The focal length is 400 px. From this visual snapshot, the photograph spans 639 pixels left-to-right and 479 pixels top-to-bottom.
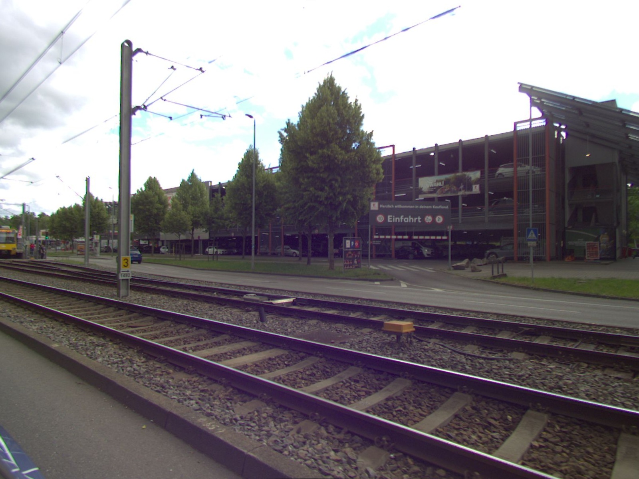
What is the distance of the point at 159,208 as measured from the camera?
186 feet

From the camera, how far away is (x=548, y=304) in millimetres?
11970

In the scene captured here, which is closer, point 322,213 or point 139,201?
point 322,213

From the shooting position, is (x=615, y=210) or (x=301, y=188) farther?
(x=615, y=210)

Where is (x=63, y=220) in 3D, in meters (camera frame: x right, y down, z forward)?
(-50.41, -3.65, 77.57)

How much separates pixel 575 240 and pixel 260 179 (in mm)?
28879

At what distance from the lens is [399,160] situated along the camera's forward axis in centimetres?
4269

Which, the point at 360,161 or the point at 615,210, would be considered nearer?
the point at 360,161

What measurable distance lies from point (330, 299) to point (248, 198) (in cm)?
2459

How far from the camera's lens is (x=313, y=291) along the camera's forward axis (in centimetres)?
1386

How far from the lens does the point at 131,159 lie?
12008 mm

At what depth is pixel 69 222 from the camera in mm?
78576

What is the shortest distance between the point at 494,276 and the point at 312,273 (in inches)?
424

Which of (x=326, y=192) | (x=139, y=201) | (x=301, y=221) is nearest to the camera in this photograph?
(x=326, y=192)

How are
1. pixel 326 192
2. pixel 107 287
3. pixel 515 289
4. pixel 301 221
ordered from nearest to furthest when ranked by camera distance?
pixel 107 287 → pixel 515 289 → pixel 326 192 → pixel 301 221

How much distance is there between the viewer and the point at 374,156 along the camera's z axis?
2594cm

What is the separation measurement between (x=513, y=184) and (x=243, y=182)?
23.1 m

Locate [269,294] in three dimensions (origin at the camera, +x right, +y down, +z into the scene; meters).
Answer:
(-1.41, 1.52, 11.31)

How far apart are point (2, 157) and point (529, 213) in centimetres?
3936

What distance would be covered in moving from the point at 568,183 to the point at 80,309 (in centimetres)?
4059

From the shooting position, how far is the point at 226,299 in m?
10.1

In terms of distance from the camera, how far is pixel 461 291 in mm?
16791

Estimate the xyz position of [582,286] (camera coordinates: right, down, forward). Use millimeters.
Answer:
(10888, 1905, 16682)
